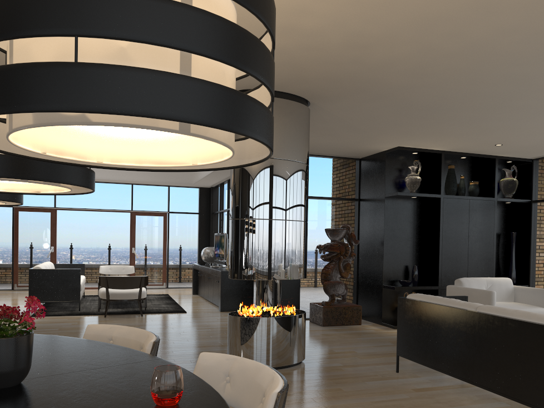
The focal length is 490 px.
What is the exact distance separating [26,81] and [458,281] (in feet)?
20.9

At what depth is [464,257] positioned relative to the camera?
7.70 metres

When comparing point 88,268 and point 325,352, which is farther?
point 88,268

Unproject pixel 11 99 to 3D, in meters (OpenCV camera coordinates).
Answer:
(-0.34, -0.14, 0.66)

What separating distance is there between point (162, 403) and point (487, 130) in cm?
604

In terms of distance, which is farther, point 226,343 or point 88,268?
point 88,268

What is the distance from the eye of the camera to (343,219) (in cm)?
840

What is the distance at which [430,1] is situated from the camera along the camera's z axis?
311 centimetres

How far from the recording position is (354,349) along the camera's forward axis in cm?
574

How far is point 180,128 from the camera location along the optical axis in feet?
2.52

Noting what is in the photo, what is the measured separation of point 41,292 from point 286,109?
5715mm

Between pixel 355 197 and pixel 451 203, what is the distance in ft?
5.21

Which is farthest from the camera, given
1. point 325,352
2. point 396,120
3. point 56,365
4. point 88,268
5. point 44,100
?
point 88,268

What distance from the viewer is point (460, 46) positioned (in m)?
3.76

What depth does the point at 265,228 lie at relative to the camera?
476 cm

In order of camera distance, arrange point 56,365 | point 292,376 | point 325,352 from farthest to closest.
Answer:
point 325,352
point 292,376
point 56,365

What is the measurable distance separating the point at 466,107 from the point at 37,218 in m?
10.4

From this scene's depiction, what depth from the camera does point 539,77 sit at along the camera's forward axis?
4384 mm

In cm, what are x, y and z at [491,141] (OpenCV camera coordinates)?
(307, -87, 698)

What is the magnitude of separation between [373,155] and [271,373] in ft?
22.3

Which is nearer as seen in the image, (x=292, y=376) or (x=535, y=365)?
(x=535, y=365)

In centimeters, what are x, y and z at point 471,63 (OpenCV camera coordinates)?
(162, -113, 410)

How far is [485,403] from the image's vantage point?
3.80 meters
